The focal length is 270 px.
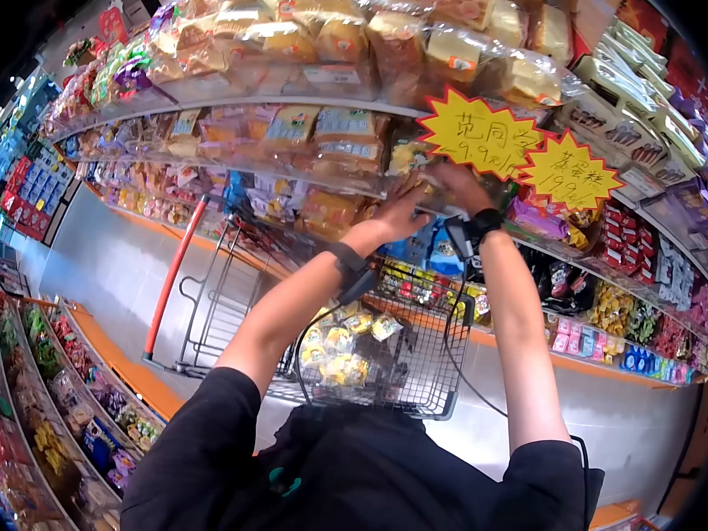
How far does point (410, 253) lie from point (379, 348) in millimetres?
987

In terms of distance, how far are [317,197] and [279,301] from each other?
497 millimetres

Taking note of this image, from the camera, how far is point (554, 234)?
44.1 cm

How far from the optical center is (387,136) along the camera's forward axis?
48.3 centimetres

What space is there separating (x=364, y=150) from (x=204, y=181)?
0.807 meters

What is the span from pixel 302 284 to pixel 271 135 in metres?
0.342

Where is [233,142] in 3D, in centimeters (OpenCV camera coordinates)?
(-28.8, -30.4, 57.0)

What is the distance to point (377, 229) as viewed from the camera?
41.3 centimetres

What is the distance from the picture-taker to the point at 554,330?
0.849 metres

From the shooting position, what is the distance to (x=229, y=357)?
26.5 cm

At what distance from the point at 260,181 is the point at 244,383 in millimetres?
785

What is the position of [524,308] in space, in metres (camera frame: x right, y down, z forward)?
(0.217, 0.052, 0.293)

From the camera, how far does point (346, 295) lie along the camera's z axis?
41.1 cm

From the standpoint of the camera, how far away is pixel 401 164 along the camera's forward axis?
0.498 meters

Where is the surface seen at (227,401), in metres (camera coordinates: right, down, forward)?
(-0.116, 0.127, 0.209)

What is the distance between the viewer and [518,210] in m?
0.451

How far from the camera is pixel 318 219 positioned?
77.5cm
